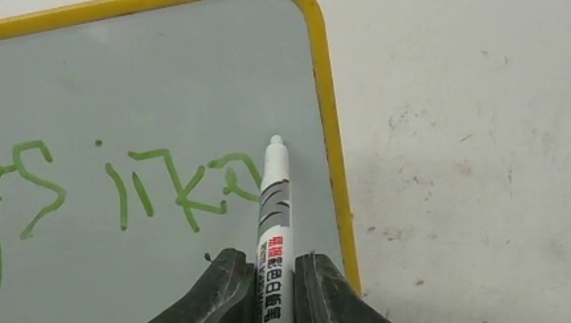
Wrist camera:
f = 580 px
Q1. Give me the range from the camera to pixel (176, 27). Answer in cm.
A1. 19.2 centimeters

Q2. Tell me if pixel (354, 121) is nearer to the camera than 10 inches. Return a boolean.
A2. False

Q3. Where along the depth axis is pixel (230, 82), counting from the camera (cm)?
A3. 20.1 centimeters

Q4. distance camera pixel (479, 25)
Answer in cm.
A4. 45.7 centimeters

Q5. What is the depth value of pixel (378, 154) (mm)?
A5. 397 millimeters

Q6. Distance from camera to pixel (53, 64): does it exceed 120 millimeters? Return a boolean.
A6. True

